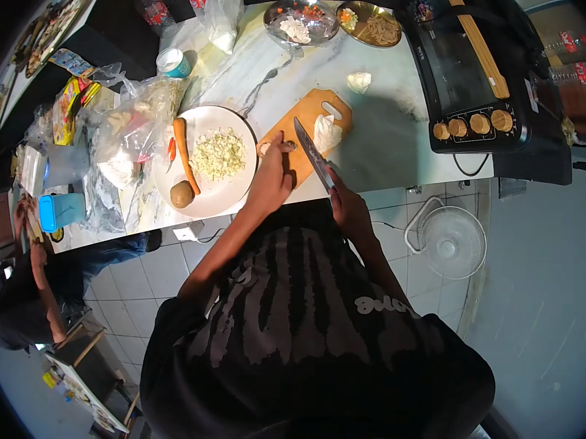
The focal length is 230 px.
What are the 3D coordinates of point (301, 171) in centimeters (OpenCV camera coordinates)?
(1.9, -10.6, 49.5)

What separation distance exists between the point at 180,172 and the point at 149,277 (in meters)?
1.438

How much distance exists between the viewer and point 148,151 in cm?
38.6

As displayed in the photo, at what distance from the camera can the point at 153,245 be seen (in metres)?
1.232

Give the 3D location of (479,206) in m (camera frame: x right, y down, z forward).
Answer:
(1.657, -0.137, 1.496)

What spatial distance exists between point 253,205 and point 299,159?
6.06 inches

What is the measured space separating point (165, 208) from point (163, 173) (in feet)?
0.289

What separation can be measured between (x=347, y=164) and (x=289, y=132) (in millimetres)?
152

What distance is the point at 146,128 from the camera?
14.91 inches

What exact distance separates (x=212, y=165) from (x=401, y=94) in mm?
516

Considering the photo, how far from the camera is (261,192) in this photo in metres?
0.430

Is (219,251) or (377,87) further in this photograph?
(377,87)

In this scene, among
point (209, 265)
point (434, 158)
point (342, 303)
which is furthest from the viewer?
point (434, 158)

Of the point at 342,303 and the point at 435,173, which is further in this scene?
the point at 435,173

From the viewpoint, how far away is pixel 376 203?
142.6cm

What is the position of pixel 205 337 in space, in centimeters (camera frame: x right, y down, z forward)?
(-9.8, 12.7, 20.8)

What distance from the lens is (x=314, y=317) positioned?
22.9 centimetres

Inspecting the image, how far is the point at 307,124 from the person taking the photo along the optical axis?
18.74 inches

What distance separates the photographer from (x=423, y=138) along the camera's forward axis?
1.677 feet

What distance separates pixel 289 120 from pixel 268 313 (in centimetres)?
40.8

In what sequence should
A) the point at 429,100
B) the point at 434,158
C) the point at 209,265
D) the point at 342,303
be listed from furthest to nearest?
the point at 434,158 → the point at 429,100 → the point at 209,265 → the point at 342,303

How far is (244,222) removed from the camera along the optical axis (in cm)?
42.5

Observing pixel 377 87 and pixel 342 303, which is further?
pixel 377 87
